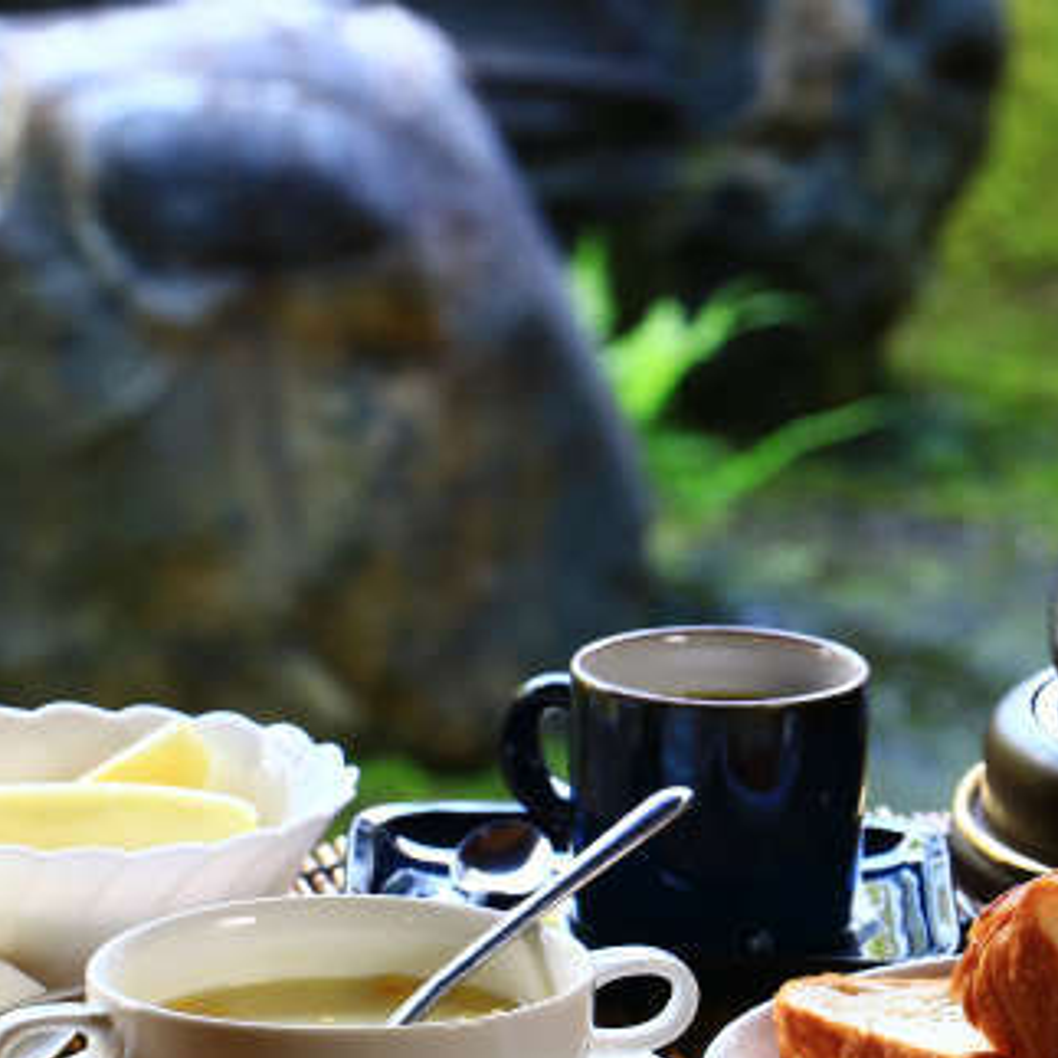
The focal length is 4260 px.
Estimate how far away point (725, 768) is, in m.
1.016
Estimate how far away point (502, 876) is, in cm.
109.1
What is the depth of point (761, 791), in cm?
101.8
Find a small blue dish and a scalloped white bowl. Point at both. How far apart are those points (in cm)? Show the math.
Small blue dish: pixel (872, 935), depth ≈ 106.0 cm
Scalloped white bowl: pixel (63, 879), depth ≈ 98.7 cm
Gap across the image ≈ 19.1 cm
Depth gap = 106.0 − 98.7 = 7.3 cm
Distance = √(gap across the image² + depth gap²) = √(19.1² + 7.3²) = 20.4 cm
